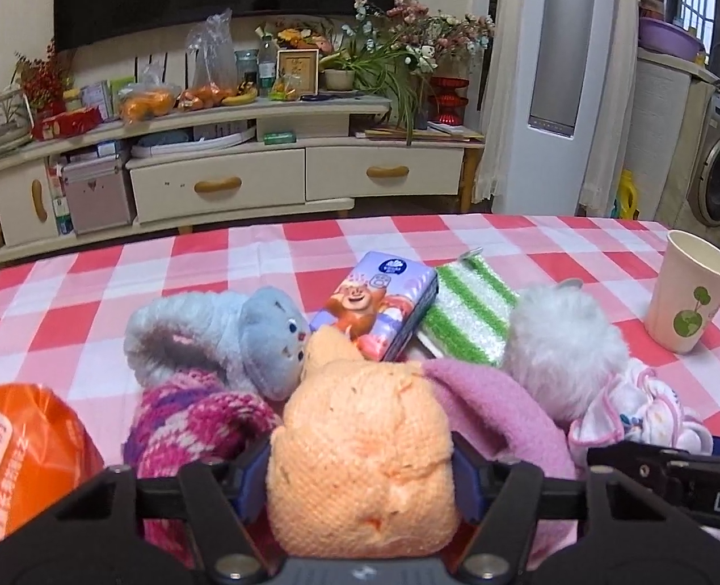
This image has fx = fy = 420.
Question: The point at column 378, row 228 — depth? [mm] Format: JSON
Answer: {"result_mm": 394}

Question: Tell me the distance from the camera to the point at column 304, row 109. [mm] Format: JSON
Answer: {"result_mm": 1148}

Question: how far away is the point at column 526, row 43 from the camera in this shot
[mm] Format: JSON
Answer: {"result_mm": 1108}

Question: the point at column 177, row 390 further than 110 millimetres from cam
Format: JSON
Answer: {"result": true}

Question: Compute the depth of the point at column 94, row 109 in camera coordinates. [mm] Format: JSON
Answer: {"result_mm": 990}

